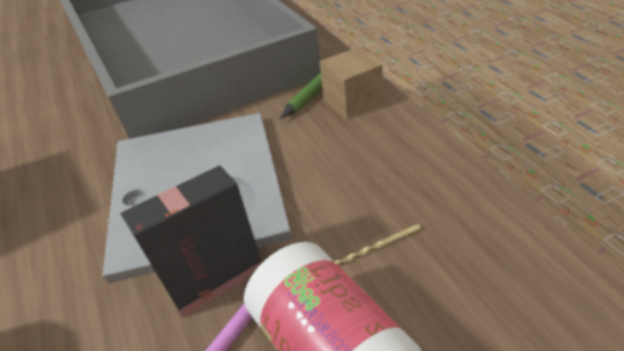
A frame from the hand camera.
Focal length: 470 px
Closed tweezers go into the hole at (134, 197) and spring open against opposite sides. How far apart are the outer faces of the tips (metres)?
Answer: 0.016 metres
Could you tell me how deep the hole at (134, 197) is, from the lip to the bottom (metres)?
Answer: 0.006 metres
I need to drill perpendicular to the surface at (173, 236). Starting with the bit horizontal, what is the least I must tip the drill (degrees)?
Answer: 0 degrees
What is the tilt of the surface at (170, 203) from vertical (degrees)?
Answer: 90 degrees
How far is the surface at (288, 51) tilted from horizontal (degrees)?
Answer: 90 degrees
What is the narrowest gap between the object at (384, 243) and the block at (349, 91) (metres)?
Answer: 0.129 metres
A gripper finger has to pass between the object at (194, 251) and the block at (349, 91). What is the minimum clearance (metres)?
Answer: 0.148 metres
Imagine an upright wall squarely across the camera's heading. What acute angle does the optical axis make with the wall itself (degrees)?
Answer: 49 degrees
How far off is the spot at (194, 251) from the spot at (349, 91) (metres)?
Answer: 0.189 metres
